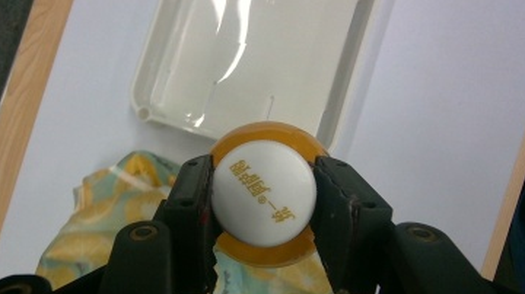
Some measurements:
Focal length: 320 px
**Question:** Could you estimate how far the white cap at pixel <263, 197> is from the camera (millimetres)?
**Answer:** 92 millimetres

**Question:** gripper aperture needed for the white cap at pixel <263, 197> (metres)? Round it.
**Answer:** 0.03 metres

